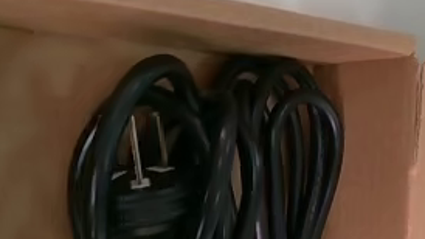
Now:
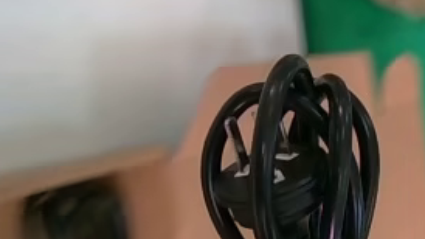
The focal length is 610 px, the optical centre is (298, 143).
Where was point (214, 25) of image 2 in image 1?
out of view
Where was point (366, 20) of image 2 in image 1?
out of view
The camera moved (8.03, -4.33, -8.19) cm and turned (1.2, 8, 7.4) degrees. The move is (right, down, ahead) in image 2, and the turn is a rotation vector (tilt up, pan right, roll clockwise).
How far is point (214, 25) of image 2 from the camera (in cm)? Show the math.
Match in image 1: out of view, so can't triangulate
Estimated depth ≈ 42.1 cm
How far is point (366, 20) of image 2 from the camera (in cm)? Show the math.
Match in image 1: out of view, so can't triangulate
Estimated depth ≈ 55.0 cm
